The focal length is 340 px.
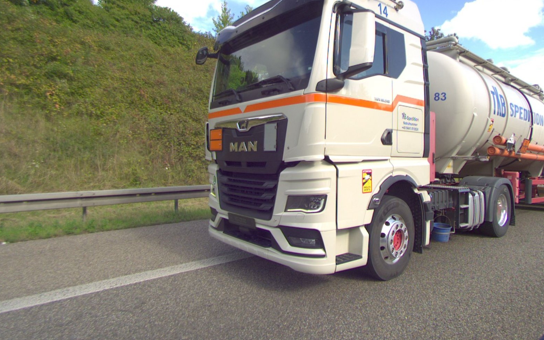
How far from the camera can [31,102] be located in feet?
42.6

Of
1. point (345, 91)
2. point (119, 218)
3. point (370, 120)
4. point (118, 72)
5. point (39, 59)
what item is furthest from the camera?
point (118, 72)

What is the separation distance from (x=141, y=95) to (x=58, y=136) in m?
4.30

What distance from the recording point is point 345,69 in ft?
12.1

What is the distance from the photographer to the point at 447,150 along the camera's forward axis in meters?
6.23

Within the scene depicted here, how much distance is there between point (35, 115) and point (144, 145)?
12.4ft

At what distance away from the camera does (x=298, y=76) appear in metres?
3.52

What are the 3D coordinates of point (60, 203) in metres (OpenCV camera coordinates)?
(-4.09, 0.62, 6.91)

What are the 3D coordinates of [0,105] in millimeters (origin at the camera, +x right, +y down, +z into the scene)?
(-9359, -2153, 12267)

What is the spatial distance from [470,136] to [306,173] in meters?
4.25

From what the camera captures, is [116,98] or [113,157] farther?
[116,98]

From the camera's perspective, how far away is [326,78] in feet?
11.2

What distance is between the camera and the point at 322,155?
3.40 m

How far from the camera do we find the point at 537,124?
314 inches

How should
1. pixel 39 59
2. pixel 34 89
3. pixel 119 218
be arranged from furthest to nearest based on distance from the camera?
pixel 39 59 → pixel 34 89 → pixel 119 218

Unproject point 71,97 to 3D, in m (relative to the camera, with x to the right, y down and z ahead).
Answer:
(-7.87, -2.77, 13.84)

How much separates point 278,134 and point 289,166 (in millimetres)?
352

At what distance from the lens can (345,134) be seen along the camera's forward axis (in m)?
3.56

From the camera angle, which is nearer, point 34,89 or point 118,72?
point 34,89

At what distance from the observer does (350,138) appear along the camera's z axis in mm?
3602

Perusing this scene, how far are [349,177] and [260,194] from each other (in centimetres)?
106

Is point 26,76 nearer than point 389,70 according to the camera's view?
No

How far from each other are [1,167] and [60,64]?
20.9ft
